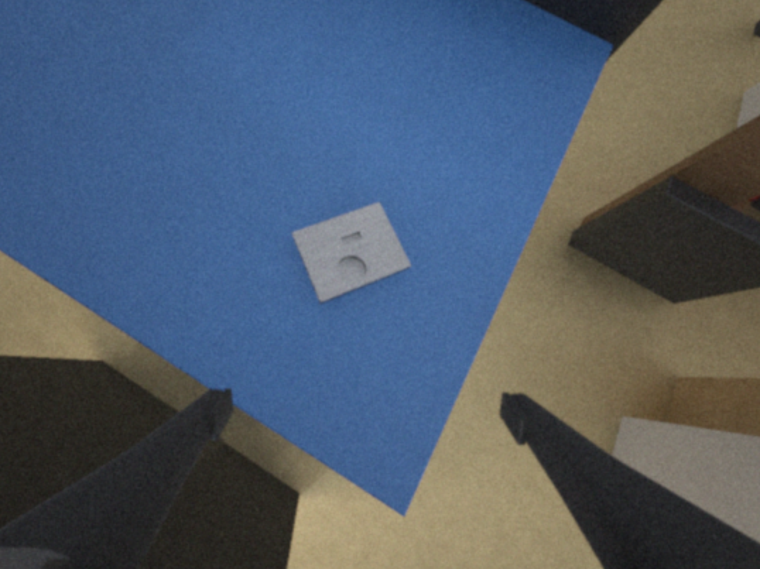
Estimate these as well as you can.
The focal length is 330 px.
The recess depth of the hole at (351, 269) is 1.1cm.
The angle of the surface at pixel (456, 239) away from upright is 90°.
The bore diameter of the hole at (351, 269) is 3.4cm.
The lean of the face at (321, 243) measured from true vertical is 90°.
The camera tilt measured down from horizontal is 72°.
